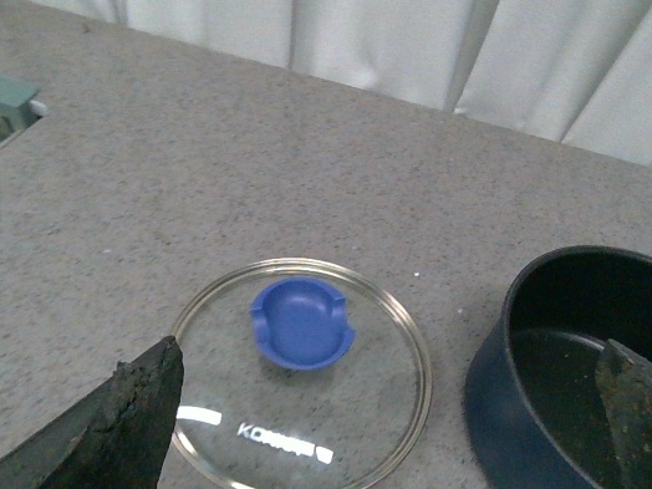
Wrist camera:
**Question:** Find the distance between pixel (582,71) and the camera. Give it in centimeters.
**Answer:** 50.2

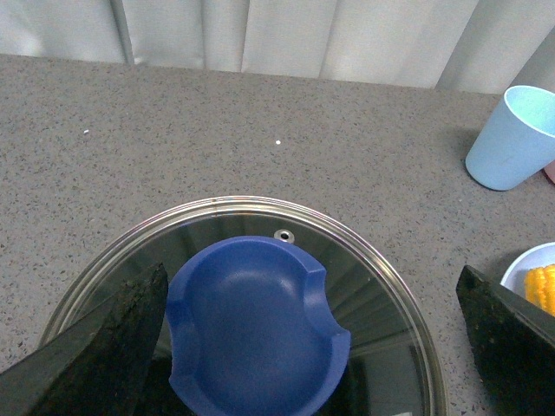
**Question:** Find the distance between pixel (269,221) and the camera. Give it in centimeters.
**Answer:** 18.0

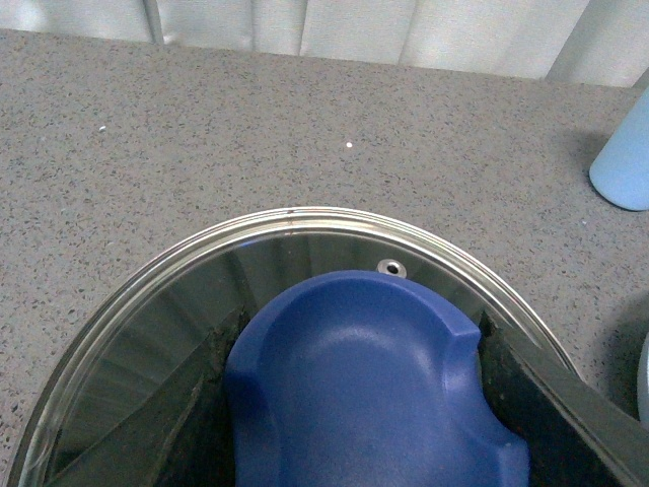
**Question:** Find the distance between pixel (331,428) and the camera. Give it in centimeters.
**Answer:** 7.7

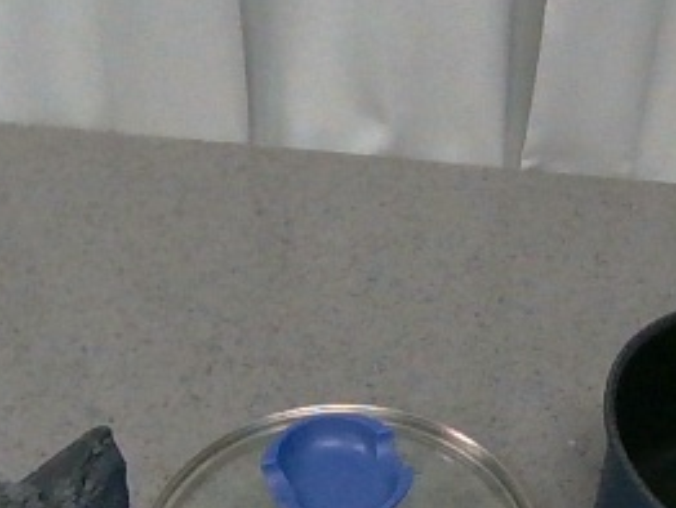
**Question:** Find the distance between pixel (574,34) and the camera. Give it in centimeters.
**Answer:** 66.7

